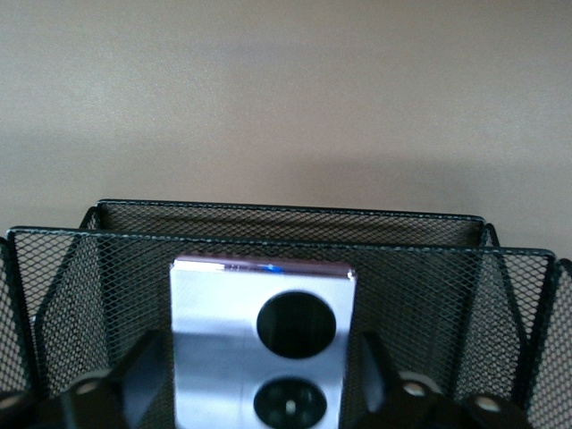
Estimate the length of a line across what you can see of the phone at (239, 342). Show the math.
Real size ≈ 7.3 cm
Edges: (173, 342), (347, 342)
Apparent size = 347 - 173 = 174 px
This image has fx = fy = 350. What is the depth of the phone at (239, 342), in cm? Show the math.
Distance from the camera = focal length · real size / apparent size = 350 · 7.3 / 174 = 14.7 cm
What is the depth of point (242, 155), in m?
0.209
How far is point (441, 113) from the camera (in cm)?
20.1
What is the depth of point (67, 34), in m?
0.197
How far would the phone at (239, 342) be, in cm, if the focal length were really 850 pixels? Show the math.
Distance from the camera = focal length · real size / apparent size = 850 · 7.3 / 174 = 35.7 cm
